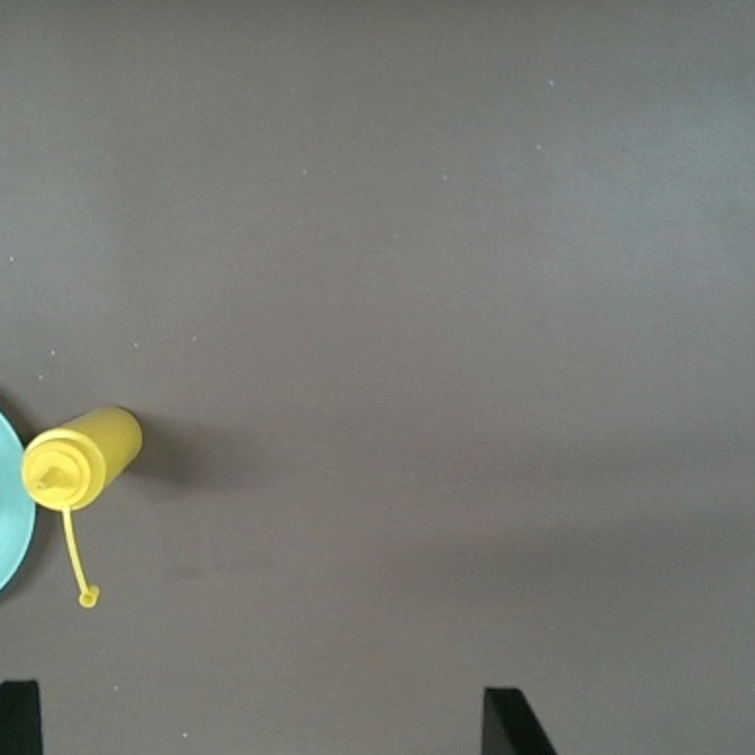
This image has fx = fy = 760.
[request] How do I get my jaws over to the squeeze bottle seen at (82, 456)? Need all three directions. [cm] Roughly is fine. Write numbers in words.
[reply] Twelve centimetres left, then one centimetre up, then twenty-six centimetres forward
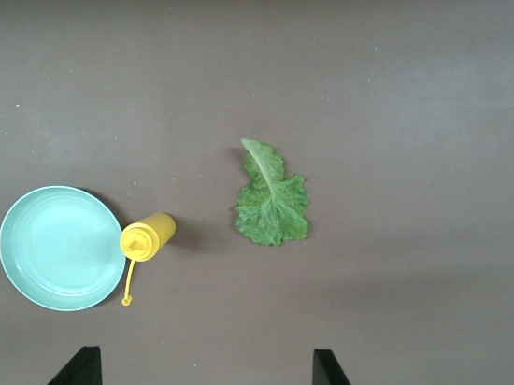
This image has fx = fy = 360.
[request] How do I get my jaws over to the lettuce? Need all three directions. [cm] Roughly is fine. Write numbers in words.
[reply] Seven centimetres right, then five centimetres up, then thirty-nine centimetres forward
